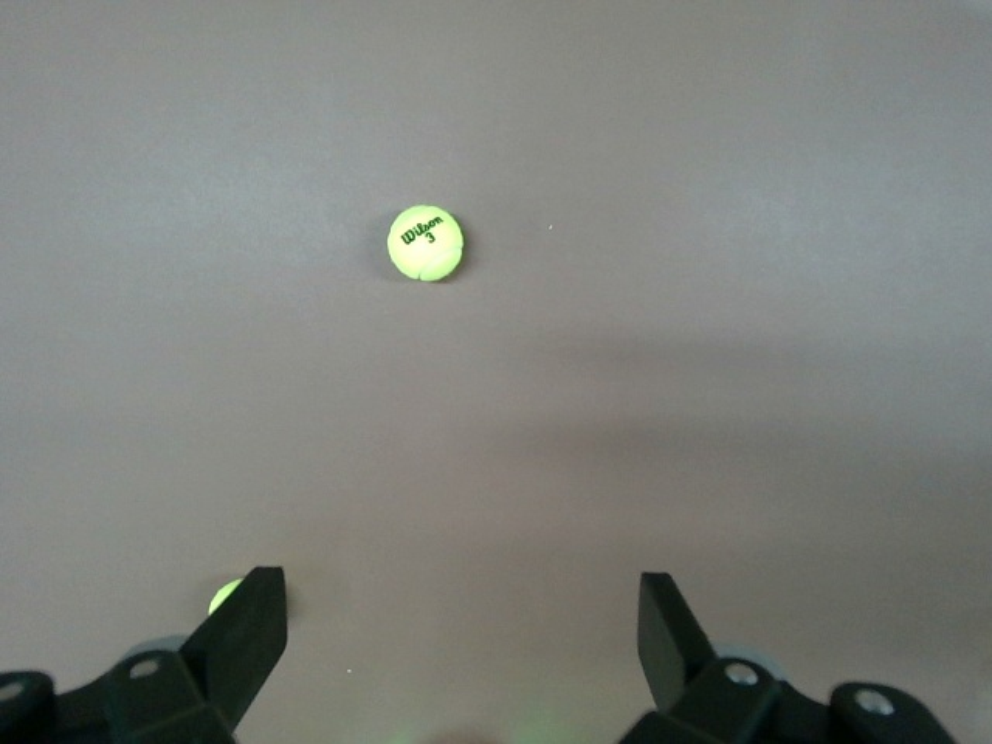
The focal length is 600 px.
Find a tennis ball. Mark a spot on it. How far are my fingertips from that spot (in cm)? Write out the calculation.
Where the fingertips would meet: pixel (463, 605), depth ≈ 16.4 cm
Tennis ball: pixel (425, 241), depth ≈ 52.9 cm
Forward = object depth − fingertip depth = 52.9 − 16.4 = 36.5 cm
Right of the fingertips ≈ -5.6 cm
Down from the fingertips ≈ -18.3 cm
Straight-line distance = √(forward² + right² + down²) = √(36.5² + (-5.6)² + (-18.3)²) = 41.2 cm
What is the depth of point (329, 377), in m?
0.608
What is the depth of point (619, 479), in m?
0.644
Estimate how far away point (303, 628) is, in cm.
65.4
